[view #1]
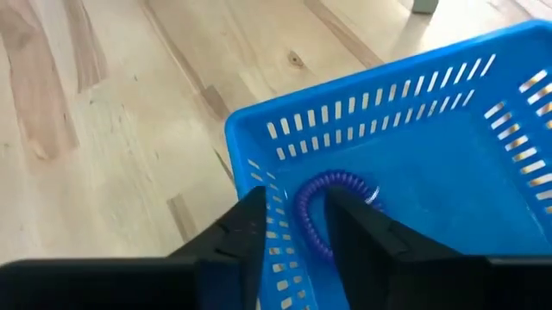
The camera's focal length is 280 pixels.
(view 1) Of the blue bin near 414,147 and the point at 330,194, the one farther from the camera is the blue bin near 414,147.
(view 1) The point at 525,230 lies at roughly 145mm from the camera.
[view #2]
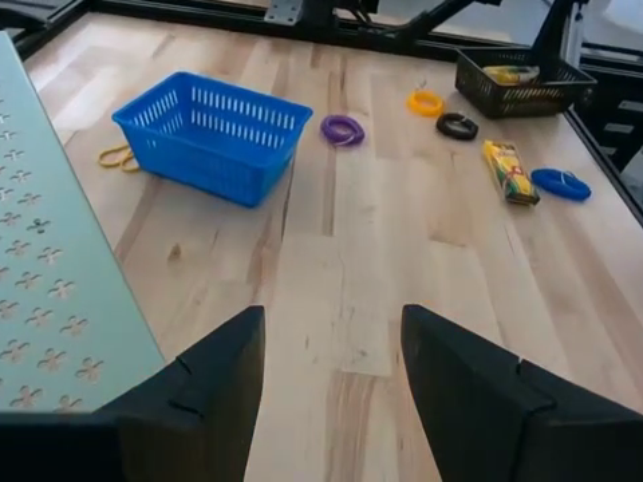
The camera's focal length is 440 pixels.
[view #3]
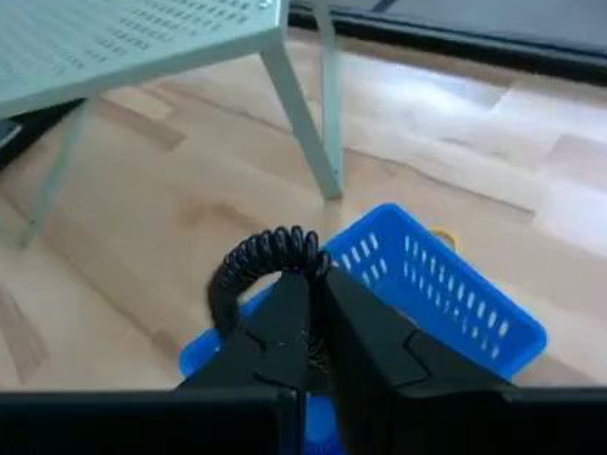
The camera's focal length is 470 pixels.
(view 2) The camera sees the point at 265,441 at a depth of 251mm.
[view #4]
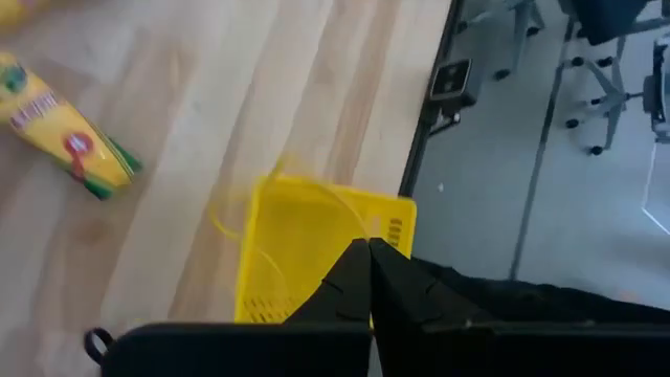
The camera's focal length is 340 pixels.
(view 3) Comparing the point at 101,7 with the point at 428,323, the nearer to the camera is the point at 428,323.
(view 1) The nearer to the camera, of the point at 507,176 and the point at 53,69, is the point at 507,176.
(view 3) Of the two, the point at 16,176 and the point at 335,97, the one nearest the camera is the point at 335,97.
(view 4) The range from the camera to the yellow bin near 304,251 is 314mm.
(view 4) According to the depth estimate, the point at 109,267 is 237mm from the camera.
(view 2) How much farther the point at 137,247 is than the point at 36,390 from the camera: 232mm.
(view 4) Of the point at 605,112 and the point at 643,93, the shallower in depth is the point at 643,93.
